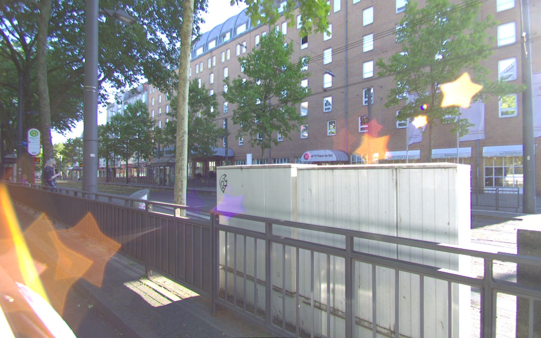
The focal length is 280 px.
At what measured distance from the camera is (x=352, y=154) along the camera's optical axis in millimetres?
30669

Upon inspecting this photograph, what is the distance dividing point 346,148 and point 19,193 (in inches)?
1070

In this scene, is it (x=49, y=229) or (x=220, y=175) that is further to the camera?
(x=49, y=229)

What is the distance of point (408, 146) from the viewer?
73.2ft

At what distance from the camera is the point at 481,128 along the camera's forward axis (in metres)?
19.3

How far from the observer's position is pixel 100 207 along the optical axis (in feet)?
16.1

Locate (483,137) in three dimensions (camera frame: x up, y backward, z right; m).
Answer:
(2.06, -19.12, 14.79)

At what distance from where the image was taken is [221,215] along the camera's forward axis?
1113 cm

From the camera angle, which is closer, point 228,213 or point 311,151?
point 228,213

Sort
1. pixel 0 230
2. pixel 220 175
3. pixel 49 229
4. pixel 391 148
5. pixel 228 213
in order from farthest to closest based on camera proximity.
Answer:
pixel 391 148 → pixel 228 213 → pixel 0 230 → pixel 49 229 → pixel 220 175

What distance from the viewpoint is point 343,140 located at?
102 feet

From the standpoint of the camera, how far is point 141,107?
39937mm

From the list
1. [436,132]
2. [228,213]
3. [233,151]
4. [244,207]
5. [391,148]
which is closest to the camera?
[228,213]

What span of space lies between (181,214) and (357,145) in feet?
79.4

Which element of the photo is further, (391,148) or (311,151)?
(311,151)

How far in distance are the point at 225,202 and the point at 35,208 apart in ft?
30.2

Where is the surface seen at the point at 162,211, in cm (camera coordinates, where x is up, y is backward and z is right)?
(-157, -1035, -384)

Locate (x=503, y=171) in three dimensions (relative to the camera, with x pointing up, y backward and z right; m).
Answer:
(-0.24, -22.04, 18.57)

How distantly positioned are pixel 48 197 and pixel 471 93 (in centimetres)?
1556

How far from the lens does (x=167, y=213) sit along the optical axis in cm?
1010

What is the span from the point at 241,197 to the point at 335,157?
528 inches

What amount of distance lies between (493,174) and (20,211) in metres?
35.4

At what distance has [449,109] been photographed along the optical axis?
36.4 feet
